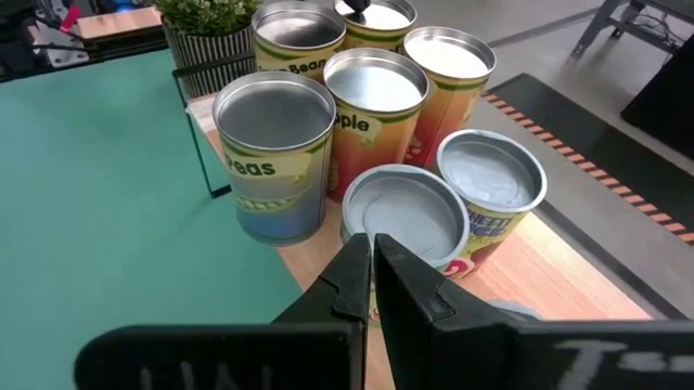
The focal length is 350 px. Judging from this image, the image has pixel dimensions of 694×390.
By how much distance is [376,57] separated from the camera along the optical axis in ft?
0.80

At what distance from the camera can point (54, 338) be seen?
330 millimetres

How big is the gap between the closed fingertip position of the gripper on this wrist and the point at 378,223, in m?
0.07

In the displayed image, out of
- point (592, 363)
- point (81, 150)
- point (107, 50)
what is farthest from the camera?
point (107, 50)

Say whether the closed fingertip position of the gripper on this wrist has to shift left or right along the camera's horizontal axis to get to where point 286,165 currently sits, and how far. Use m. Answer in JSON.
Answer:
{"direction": "left", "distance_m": 0.041}

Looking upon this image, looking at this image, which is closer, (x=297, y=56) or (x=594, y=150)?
(x=297, y=56)

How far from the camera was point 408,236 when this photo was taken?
17.6 centimetres

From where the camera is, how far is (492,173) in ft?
0.68

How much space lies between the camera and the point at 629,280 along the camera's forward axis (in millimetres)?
1410

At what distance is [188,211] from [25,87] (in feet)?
1.18

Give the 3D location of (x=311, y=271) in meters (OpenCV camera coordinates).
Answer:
(-0.023, 0.053, 0.243)

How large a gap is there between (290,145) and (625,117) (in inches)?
101.09

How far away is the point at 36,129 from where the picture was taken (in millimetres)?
482

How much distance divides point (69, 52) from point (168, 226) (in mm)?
391

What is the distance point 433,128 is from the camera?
0.27 meters

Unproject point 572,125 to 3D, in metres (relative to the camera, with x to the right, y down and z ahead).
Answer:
(1.288, -0.394, 1.987)

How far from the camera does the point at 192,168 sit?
0.47 meters

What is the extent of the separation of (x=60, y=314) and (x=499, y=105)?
85.06 inches

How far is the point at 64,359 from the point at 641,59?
3424 millimetres

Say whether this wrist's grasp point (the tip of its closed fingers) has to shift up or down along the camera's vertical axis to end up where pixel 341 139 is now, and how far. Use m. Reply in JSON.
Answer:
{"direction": "up", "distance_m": 0.054}

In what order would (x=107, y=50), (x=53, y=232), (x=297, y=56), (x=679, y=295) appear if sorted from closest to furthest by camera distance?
(x=297, y=56)
(x=53, y=232)
(x=107, y=50)
(x=679, y=295)

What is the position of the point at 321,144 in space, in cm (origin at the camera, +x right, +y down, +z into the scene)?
(-1.3, -2.7, 19.1)

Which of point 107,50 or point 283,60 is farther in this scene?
point 107,50

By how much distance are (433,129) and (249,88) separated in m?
0.14

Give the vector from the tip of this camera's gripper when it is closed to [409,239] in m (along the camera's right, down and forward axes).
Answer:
(0.021, 0.004, 0.065)

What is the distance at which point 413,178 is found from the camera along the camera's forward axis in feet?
0.64

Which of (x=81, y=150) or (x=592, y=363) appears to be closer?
(x=592, y=363)
